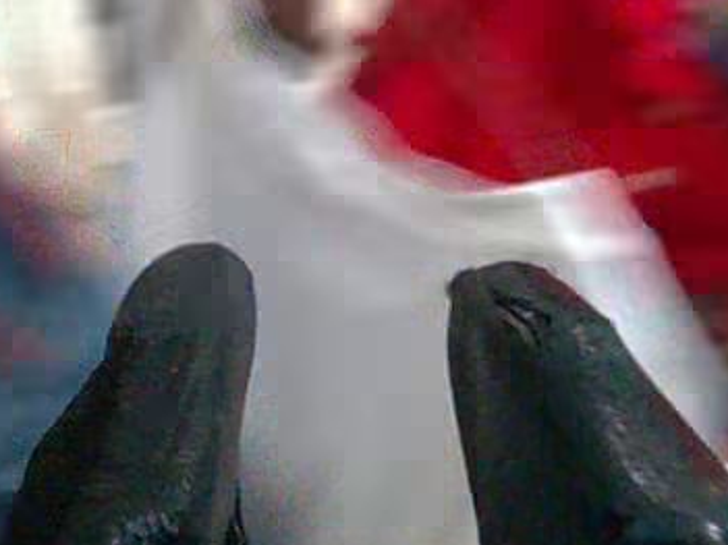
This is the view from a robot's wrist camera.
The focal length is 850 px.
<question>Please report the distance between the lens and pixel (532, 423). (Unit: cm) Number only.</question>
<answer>7.5</answer>
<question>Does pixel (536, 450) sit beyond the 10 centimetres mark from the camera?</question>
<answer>No.</answer>
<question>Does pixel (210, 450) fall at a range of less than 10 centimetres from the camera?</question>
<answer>Yes.</answer>
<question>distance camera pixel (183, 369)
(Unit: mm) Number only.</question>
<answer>72</answer>
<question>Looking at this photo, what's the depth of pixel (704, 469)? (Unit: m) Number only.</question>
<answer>0.066</answer>
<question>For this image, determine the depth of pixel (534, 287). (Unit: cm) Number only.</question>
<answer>8.5</answer>
